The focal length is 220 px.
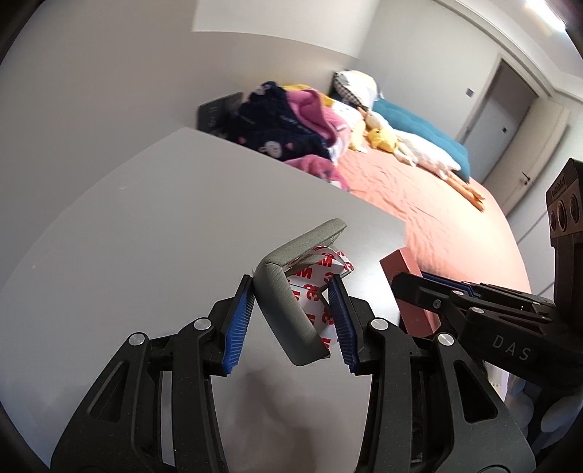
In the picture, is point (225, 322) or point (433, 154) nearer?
point (225, 322)

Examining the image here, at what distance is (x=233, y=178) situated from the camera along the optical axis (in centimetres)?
33.9

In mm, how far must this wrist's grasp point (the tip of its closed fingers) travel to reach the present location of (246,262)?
131

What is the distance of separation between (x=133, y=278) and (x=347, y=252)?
0.268m

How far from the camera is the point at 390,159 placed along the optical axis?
4.040 feet

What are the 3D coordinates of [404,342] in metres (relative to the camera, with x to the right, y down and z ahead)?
(0.040, 0.040, 0.066)

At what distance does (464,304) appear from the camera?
0.308 ft

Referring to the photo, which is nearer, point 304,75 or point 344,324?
point 344,324

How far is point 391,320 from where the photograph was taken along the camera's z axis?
24.4cm

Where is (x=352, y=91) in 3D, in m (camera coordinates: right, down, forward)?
(0.457, -1.059, 1.401)

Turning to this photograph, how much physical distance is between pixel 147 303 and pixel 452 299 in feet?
0.846

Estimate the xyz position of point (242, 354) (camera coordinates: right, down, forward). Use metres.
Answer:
(-0.047, 0.115, 0.184)

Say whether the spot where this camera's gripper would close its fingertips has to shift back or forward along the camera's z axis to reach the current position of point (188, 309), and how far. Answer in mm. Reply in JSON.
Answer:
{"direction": "forward", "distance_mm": 67}

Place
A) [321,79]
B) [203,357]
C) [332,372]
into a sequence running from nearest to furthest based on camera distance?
[203,357]
[332,372]
[321,79]

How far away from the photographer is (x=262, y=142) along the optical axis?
490mm

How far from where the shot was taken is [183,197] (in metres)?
0.288

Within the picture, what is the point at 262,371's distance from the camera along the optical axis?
0.178 meters

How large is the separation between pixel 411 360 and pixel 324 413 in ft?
0.521

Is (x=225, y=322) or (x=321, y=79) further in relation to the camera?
(x=321, y=79)

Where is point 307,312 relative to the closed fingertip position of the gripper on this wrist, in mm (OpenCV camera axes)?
(8, 6, -22)

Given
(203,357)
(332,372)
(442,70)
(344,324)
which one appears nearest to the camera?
(203,357)

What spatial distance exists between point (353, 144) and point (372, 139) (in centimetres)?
22.6

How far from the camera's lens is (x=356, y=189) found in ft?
2.972

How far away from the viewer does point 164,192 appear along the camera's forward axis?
0.935ft

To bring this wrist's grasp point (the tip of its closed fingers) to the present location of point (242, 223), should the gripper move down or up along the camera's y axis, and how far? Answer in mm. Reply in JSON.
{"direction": "up", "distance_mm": 46}

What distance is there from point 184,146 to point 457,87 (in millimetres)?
2962

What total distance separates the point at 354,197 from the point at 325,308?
304 millimetres
